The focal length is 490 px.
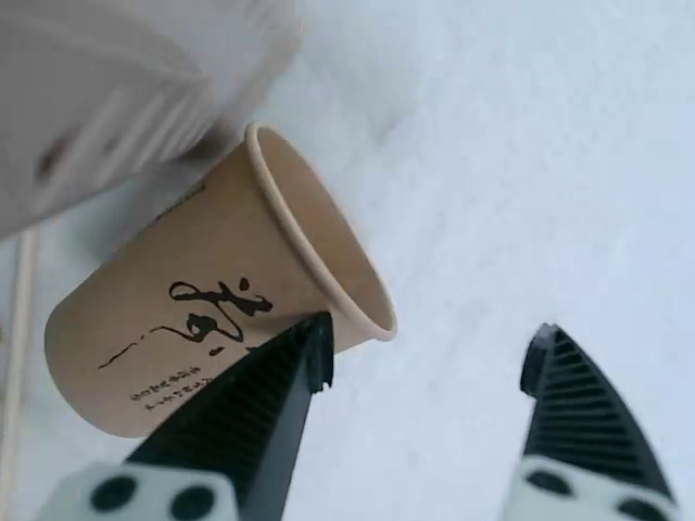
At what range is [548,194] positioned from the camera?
0.639 ft

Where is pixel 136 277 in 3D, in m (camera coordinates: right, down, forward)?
(-0.054, 0.006, 0.129)

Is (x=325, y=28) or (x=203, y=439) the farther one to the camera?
(x=325, y=28)

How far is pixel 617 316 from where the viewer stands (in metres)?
0.21

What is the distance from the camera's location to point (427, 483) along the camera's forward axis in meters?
0.23

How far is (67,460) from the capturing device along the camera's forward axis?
0.20m

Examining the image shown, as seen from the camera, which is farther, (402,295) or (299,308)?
(402,295)

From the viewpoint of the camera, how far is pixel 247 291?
119 millimetres

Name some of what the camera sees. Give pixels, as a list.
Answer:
- basket wall [110,88]

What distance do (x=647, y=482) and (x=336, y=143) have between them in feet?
0.45

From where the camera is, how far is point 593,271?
0.21m

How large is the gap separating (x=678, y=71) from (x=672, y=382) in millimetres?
138

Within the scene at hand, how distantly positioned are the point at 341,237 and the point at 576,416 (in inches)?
4.09

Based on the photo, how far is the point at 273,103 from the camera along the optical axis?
0.17m

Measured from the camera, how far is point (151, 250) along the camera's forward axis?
12.9 cm

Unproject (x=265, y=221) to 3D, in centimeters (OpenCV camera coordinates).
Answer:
(-1.8, -0.7, 11.4)

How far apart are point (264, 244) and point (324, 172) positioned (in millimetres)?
73

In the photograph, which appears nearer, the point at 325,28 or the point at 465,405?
the point at 325,28
